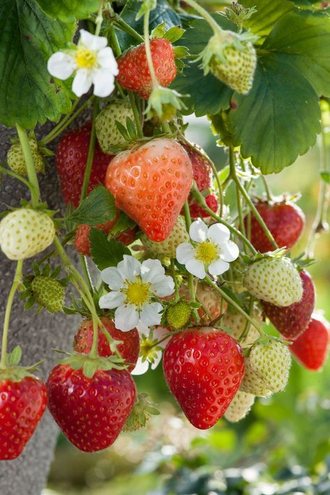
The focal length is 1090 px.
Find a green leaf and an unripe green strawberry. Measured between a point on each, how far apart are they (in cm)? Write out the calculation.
Green leaf: pixel (275, 115), depth ≈ 49.2 cm
Unripe green strawberry: pixel (274, 281), depth ≈ 47.2 cm
Offset across the image ≈ 7.4 cm
Depth offset = 49.2 - 47.2 = 2.0 cm
Total distance = √(offset across the image² + depth offset²) = √(7.4² + 2.0²) = 7.7 cm
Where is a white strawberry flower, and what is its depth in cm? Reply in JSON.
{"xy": [136, 292], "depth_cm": 44.7}
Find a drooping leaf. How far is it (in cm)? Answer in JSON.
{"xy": [95, 208], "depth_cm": 43.0}
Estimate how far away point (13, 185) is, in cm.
48.9
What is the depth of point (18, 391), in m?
0.414
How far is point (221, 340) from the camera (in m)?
0.452
